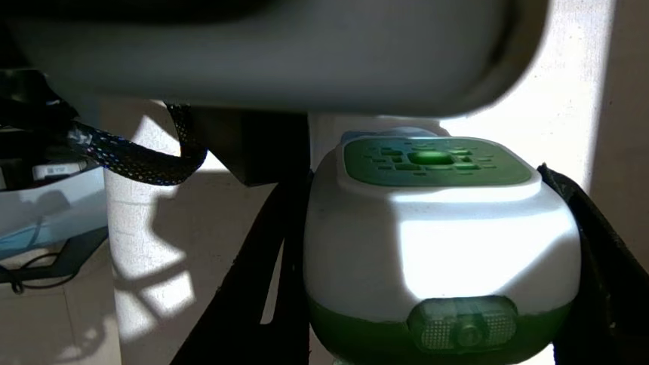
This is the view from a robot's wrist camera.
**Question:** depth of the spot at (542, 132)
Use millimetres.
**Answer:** 205

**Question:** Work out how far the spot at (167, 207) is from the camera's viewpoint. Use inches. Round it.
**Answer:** 8

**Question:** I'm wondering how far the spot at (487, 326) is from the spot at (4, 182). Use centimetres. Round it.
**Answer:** 86

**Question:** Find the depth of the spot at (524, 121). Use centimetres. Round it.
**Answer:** 20

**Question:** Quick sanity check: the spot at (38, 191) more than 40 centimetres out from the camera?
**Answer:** yes

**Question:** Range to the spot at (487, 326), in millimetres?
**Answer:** 75

